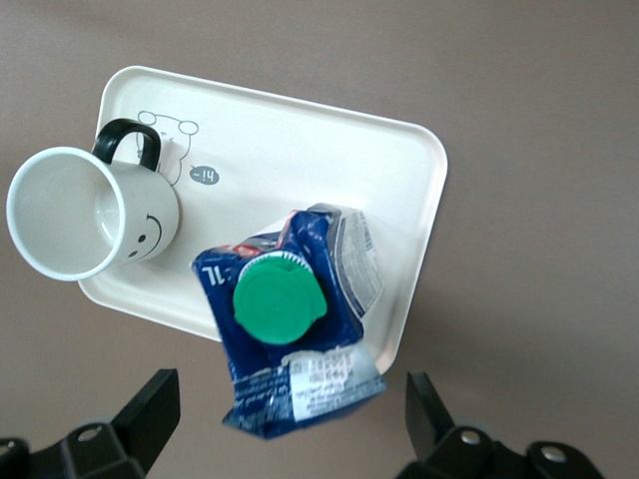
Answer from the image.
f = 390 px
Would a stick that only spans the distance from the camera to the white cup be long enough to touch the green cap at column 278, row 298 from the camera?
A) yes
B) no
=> A) yes
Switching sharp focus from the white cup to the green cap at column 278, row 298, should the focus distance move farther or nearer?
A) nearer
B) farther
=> A) nearer
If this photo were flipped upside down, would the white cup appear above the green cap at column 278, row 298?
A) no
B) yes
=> A) no
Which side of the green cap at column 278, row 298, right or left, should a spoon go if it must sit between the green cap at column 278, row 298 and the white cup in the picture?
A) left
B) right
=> A) left
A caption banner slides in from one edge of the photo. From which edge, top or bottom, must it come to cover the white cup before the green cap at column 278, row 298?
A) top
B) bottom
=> A) top
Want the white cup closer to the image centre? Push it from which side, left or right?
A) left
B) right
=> A) left
